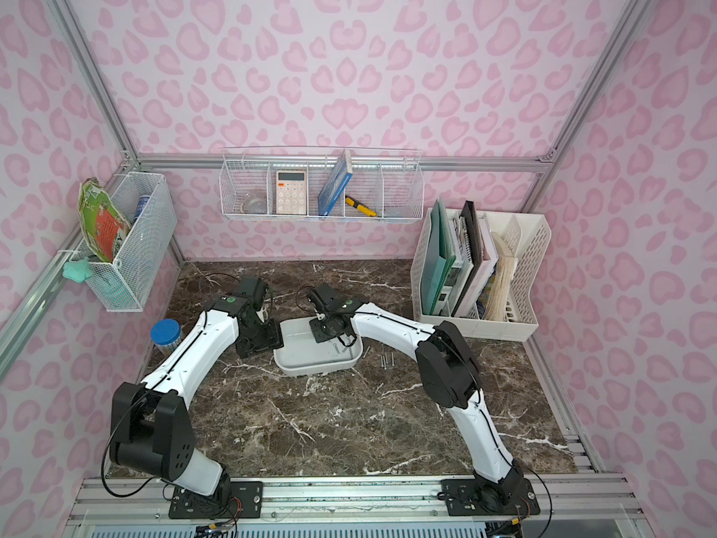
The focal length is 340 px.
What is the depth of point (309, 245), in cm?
123.4
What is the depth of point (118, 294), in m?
0.774
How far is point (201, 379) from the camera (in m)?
0.520
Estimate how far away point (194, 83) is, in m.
0.832
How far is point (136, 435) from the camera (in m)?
0.458
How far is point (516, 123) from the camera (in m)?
0.908
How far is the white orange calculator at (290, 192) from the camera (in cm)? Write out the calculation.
Real span ~ 12.7 cm
Edges: (290, 170), (290, 214)
Apparent span = 214 - 170 = 44 px
Distance from the camera = focal length * real span / apparent span = 340 * 12.7 / 44 = 98.1 cm
